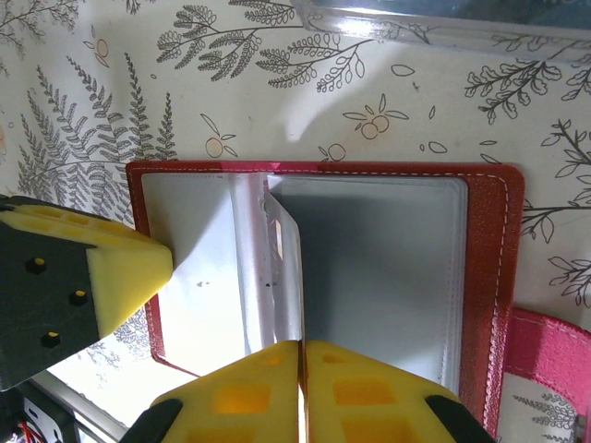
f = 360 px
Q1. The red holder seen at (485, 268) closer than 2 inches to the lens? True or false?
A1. false

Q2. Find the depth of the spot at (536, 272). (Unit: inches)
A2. 3.8 inches

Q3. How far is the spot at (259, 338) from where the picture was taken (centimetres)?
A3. 15.1 centimetres

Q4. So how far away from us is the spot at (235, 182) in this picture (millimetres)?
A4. 137 millimetres

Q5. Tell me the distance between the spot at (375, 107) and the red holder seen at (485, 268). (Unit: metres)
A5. 0.056 metres

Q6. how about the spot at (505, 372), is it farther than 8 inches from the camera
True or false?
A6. false

